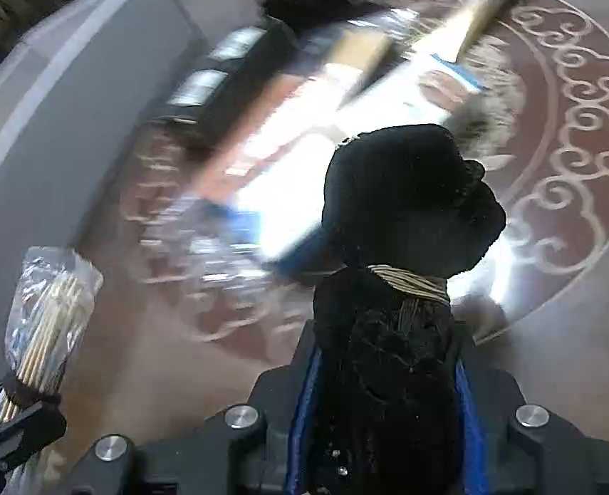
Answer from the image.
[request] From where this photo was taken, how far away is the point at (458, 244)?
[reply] The point at (458, 244) sits about 11.9 centimetres away.
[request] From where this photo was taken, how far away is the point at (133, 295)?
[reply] The point at (133, 295) sits about 25.7 centimetres away.
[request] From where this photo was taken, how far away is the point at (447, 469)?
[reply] The point at (447, 469) sits about 8.5 centimetres away.
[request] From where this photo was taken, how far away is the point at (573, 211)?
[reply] The point at (573, 211) sits about 16.4 centimetres away.
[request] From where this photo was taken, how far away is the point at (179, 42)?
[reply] The point at (179, 42) sits about 38.8 centimetres away.
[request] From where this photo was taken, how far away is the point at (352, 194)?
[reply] The point at (352, 194) sits about 11.8 centimetres away.
